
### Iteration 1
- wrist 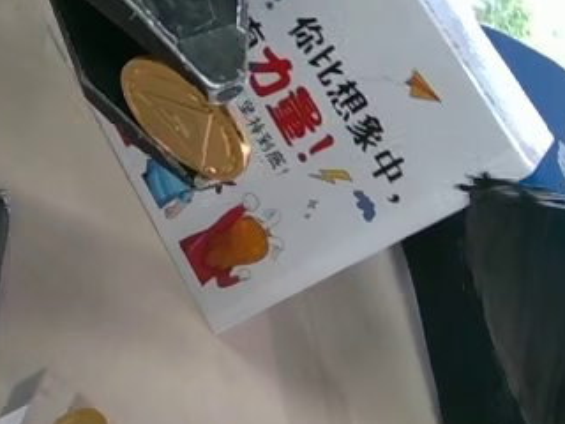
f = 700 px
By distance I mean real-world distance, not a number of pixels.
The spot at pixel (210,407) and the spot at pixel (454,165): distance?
approximately 129 mm

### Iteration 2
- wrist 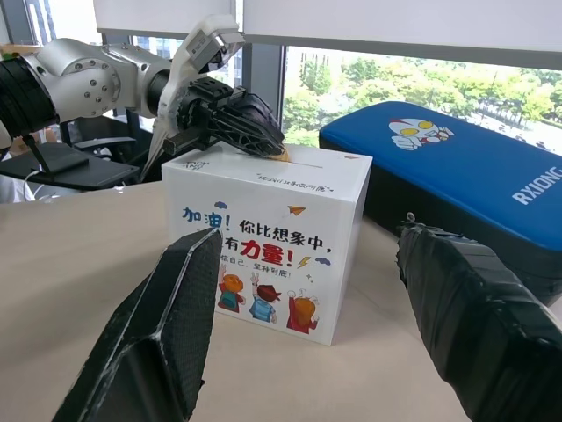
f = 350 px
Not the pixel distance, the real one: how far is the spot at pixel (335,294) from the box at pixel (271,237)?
approximately 68 mm
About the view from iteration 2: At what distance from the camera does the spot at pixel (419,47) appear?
approximately 686 mm
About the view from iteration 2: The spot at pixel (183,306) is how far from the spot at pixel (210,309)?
approximately 20 mm
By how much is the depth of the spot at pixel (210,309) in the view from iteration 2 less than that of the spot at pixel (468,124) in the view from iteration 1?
162 mm
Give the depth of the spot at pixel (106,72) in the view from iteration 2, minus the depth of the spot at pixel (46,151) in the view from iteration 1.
51 mm
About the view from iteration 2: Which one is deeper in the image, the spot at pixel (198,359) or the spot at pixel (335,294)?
the spot at pixel (335,294)
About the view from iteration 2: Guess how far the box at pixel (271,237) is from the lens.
approximately 283 mm
